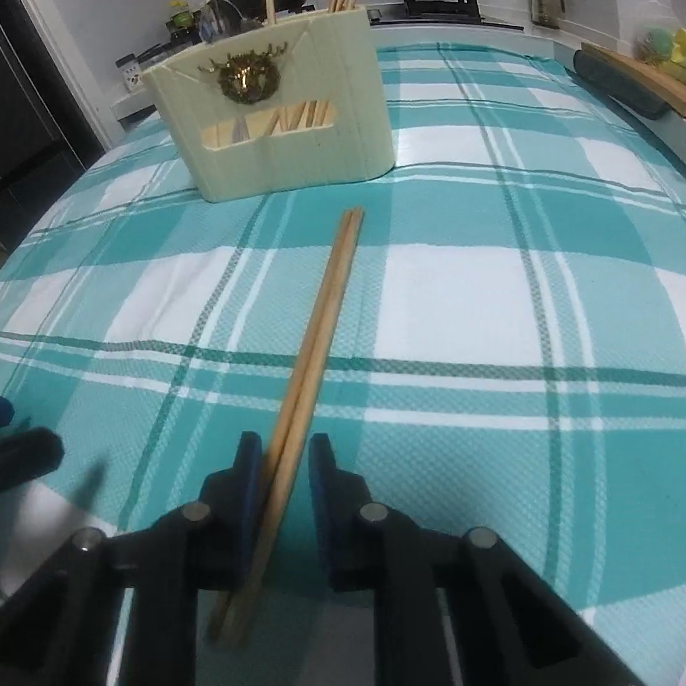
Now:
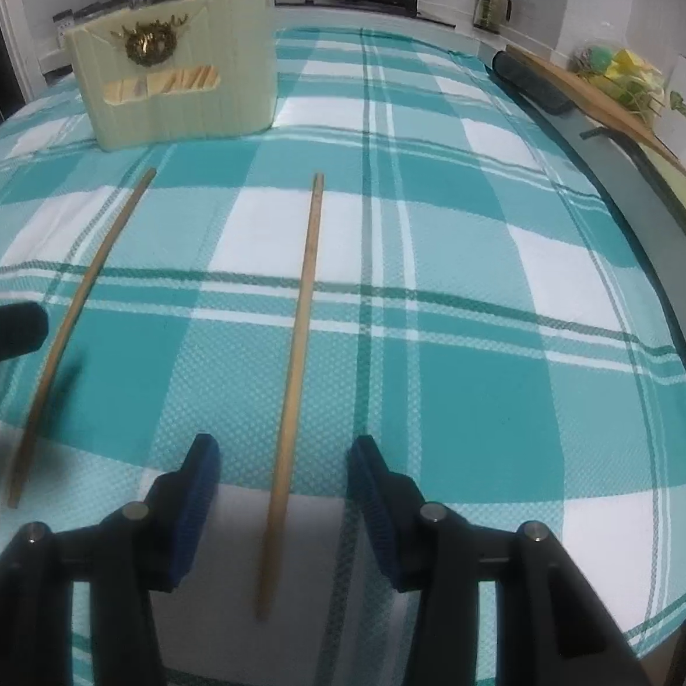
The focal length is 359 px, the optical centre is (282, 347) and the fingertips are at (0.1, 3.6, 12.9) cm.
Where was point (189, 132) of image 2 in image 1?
[307, 178]
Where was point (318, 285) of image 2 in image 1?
[501, 371]
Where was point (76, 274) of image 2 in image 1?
[208, 360]
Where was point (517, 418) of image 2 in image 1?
[681, 499]
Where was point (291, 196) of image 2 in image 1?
[446, 254]
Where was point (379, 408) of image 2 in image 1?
[571, 516]
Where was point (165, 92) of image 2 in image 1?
[271, 133]
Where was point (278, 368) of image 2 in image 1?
[472, 479]
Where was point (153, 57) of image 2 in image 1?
[254, 93]
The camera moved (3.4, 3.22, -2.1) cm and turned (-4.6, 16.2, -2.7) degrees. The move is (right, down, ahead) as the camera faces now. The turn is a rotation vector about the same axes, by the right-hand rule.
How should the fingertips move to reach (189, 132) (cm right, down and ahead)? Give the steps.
Same point in image 1: (307, 178)
Lens distortion: too large to triangulate
Depth by eye ≈ 24.5 cm
Right of the camera ≈ -7.5 cm
Down from the camera ≈ -17.4 cm
Offset = (right, down, depth) − fingertips = (-7.5, -17.4, 24.5) − (0.1, 3.6, 12.9) = (-7.6, -21.0, 11.6) cm
Is that point where the fingertips would close? no
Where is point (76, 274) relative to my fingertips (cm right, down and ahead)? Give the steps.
Same point in image 1: (208, 360)
Lens distortion: too large to triangulate
Depth by eye ≈ 18.0 cm
Right of the camera ≈ -11.9 cm
Down from the camera ≈ -4.2 cm
Offset = (right, down, depth) − fingertips = (-11.9, -4.2, 18.0) − (0.1, 3.6, 12.9) = (-12.0, -7.8, 5.1) cm
Is that point where the fingertips would close? no
